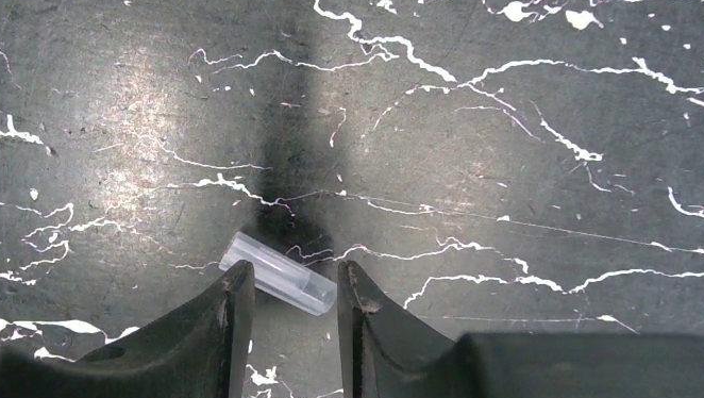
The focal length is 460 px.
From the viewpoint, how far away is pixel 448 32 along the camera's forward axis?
0.495ft

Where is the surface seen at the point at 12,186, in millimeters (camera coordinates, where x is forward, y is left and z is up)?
(140, 110, 4)

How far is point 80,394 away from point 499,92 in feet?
0.486

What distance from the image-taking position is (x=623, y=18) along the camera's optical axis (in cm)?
15.9

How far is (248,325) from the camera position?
0.140 metres

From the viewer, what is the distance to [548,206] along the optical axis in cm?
17.1

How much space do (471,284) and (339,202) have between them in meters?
0.059

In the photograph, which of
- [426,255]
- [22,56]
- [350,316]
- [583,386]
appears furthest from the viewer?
[426,255]

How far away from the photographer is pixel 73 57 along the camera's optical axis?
0.135m

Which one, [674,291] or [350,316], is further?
[674,291]

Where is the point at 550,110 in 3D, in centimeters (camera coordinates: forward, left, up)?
(16.2, -6.7, 3.0)

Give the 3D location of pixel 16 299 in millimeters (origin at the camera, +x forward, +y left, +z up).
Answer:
(148, 116, -35)

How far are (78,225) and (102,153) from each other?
2.6 centimetres

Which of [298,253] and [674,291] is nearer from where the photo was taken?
[298,253]

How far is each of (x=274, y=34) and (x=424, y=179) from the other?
6.8 cm

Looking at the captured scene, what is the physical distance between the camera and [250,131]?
0.486ft

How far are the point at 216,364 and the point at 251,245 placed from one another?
6.5 centimetres

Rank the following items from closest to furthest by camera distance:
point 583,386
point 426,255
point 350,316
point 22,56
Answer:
point 583,386 → point 350,316 → point 22,56 → point 426,255

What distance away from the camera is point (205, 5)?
0.138 meters

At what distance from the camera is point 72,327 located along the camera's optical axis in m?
0.154

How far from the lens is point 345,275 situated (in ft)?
0.414

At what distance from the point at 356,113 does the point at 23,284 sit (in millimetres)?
127

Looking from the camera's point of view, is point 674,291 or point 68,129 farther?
point 674,291
